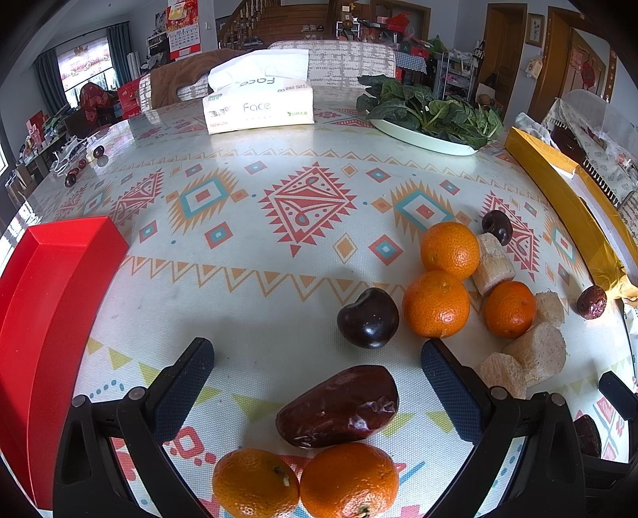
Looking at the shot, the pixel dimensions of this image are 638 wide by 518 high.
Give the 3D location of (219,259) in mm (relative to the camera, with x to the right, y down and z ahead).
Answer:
(-62, -6, 147)

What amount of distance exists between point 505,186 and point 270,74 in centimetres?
31.9

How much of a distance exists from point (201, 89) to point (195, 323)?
846 mm

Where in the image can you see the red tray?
(51,303)

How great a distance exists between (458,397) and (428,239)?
3.30 inches

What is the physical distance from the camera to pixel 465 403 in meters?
0.063

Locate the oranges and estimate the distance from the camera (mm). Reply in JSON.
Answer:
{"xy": [437, 305], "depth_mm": 100}

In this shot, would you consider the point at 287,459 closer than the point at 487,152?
Yes

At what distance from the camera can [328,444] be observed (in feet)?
0.238

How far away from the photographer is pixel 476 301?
0.129 meters

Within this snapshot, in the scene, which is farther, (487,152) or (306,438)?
(487,152)

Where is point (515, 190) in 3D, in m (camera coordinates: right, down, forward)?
(0.236, -0.094, 0.212)

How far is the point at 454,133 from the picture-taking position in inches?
8.54

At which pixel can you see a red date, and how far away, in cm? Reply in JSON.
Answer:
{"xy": [339, 407], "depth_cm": 7.4}

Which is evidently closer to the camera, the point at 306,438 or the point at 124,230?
the point at 306,438

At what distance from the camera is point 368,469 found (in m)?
0.058

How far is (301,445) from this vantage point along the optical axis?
7.3cm

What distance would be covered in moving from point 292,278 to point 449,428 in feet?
0.389

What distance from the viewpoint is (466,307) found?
0.328 feet

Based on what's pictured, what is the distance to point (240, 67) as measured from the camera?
22.3cm
